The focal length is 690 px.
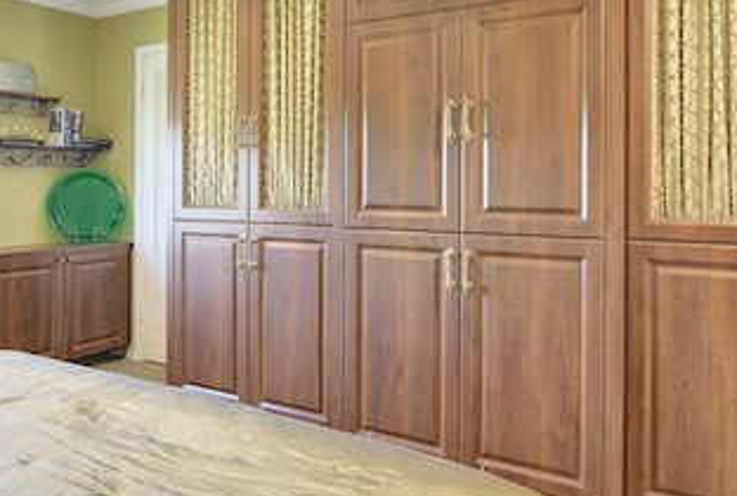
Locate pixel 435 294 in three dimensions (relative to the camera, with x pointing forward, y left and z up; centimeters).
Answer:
(285, -27, -18)

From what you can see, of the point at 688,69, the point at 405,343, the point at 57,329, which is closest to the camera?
the point at 688,69

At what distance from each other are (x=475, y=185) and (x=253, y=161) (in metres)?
1.18

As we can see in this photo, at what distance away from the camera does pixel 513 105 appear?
2.61 metres

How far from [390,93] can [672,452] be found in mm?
1696

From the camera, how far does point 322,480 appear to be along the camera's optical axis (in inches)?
53.8

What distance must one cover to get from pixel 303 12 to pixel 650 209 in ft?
5.79

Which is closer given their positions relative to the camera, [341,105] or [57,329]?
[341,105]

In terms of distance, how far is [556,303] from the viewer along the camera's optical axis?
103 inches

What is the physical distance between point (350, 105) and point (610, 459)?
5.58ft

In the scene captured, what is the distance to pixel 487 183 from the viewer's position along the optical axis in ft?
8.85

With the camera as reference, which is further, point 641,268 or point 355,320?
point 355,320

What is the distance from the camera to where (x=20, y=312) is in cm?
414

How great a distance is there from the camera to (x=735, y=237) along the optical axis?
92.8 inches

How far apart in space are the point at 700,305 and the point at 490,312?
0.73 meters

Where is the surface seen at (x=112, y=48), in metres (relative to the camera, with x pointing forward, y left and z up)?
(4.99, 1.94, 1.51)

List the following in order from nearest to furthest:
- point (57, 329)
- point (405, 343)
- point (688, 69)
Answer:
point (688, 69)
point (405, 343)
point (57, 329)

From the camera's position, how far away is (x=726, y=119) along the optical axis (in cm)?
236

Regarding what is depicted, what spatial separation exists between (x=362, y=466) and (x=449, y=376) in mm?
1443

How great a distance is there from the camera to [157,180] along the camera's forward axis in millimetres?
4842

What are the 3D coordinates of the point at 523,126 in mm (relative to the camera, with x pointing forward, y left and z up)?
(2603, -580, 468)

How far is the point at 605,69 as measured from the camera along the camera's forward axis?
7.95ft
